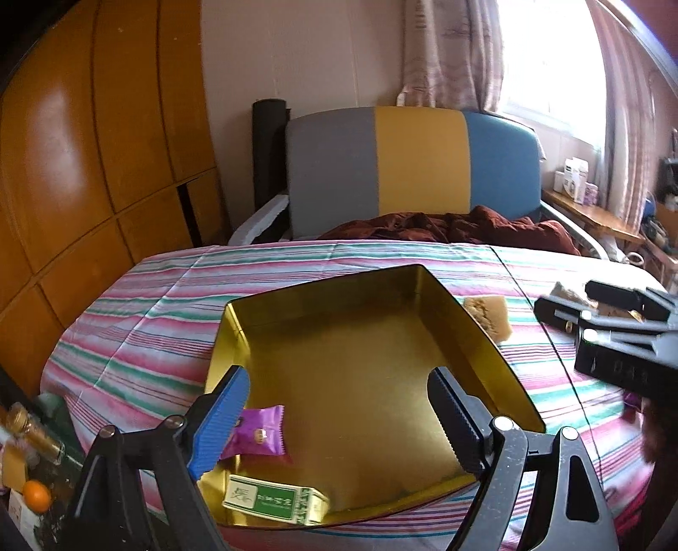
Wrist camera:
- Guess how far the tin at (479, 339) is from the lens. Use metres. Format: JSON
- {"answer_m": 0.240}
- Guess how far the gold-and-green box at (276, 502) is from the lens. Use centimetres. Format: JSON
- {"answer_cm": 14.2}
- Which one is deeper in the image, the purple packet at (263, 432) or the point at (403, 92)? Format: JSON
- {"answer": "point at (403, 92)"}
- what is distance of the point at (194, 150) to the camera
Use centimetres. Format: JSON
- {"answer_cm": 101.3}
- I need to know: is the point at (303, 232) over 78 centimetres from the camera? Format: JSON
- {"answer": true}
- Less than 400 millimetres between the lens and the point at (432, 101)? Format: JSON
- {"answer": false}
